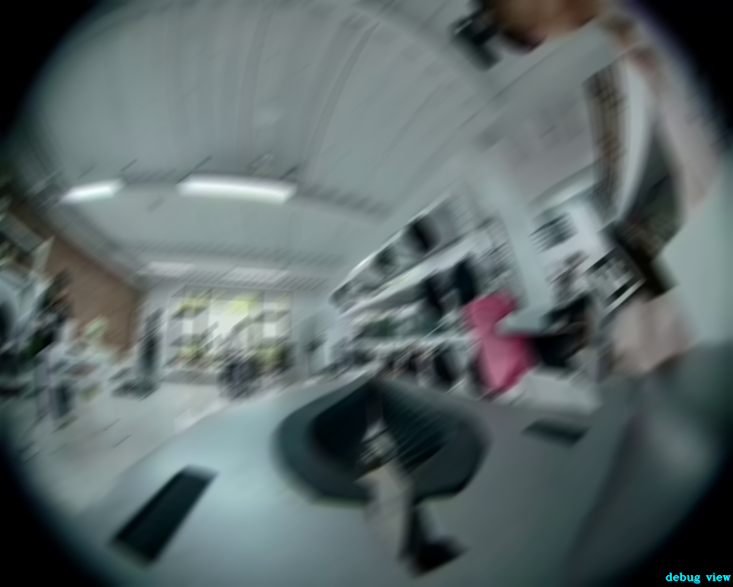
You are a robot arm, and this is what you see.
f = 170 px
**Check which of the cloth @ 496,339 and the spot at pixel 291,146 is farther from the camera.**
The spot at pixel 291,146

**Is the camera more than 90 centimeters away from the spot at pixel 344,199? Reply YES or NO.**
YES

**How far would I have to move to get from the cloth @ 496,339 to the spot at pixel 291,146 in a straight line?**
216 centimeters

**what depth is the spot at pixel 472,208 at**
109 centimeters

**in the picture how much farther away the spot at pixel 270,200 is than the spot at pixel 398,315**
54 centimeters

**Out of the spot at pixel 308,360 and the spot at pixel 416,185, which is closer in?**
The spot at pixel 416,185

